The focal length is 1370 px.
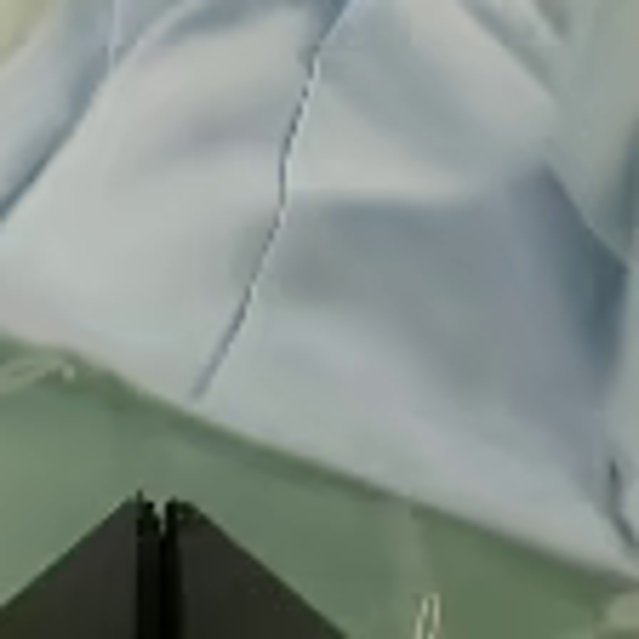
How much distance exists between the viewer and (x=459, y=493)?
1.422 feet

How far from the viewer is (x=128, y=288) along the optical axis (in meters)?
0.387

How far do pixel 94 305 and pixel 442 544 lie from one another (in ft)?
0.452

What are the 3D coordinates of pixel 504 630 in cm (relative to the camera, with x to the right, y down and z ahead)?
(5.9, 10.0, 44.7)

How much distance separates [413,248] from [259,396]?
0.067 metres

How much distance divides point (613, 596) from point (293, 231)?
0.171 metres

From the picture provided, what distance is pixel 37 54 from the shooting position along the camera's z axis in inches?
14.84

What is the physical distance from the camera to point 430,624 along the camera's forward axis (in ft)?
1.421

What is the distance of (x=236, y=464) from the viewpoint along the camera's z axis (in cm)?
40.3

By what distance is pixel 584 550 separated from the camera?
1.500 feet

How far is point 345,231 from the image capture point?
0.416 metres

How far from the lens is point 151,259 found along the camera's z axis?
0.390 m

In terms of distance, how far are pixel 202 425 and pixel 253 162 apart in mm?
79

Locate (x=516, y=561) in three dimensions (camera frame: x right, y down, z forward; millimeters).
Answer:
(63, 79, 451)

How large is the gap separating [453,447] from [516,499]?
0.091 ft

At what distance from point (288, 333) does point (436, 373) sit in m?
0.051

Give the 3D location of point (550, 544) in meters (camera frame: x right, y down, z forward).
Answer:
(0.075, 0.074, 0.455)

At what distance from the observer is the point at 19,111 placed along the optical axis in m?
0.374
